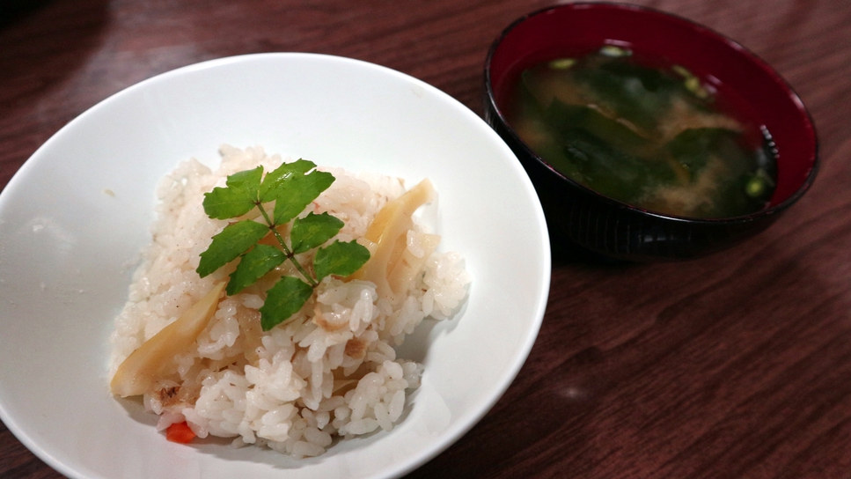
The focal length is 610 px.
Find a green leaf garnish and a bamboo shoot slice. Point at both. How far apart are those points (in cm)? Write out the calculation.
Green leaf garnish: pixel (267, 256), depth ≈ 16.0 cm
Bamboo shoot slice: pixel (392, 236), depth ≈ 17.9 cm
Gap across the image ≈ 3.2 cm
Depth gap = 17.9 - 16.0 = 1.9 cm
Straight-line distance = √(gap across the image² + depth gap²) = √(3.2² + 1.9²) = 3.7 cm
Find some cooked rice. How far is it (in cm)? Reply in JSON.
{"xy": [292, 354], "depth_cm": 16.4}
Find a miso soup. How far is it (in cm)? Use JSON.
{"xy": [644, 136], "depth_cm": 23.8}
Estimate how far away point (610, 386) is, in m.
0.200
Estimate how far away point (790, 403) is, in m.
0.202
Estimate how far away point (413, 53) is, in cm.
30.3
